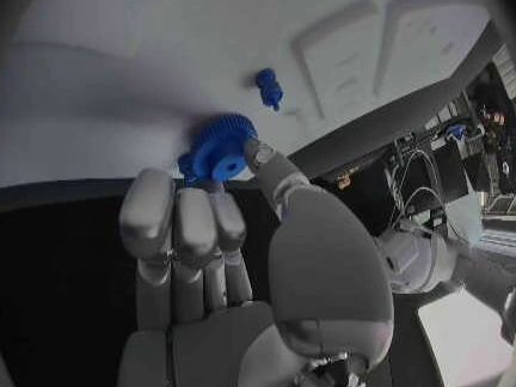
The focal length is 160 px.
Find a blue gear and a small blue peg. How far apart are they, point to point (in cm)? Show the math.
Blue gear: pixel (216, 151), depth: about 11.8 cm
Small blue peg: pixel (266, 80), depth: about 8.3 cm
Offset in the image plane: about 4.4 cm
Depth offset = 11.8 - 8.3 = 3.5 cm
Distance = sqrt(offset in the image plane^2 + depth offset^2) = sqrt(4.4^2 + 3.5^2) = 5.6 cm
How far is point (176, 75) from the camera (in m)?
0.066
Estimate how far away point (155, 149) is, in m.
0.113
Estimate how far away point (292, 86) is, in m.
0.103
